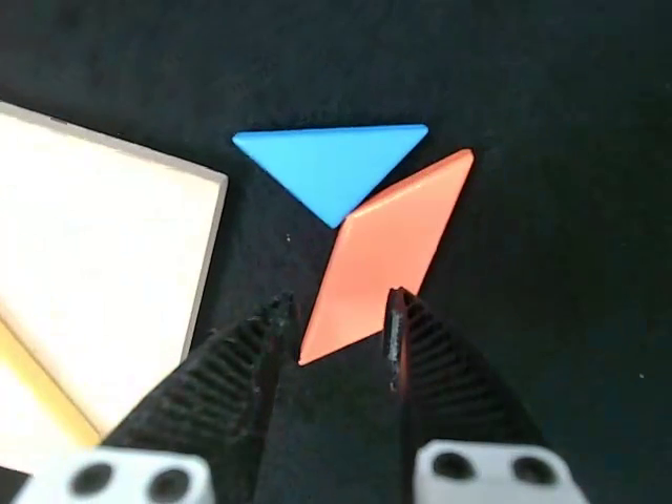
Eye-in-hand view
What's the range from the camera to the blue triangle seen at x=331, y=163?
About 0.120 m
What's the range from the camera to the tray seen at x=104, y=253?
About 0.138 m
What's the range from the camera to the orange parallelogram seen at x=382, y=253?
About 0.131 m
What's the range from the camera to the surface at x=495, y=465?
About 0.075 m
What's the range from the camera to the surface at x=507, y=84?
About 0.118 m
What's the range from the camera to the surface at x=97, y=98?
About 0.122 m
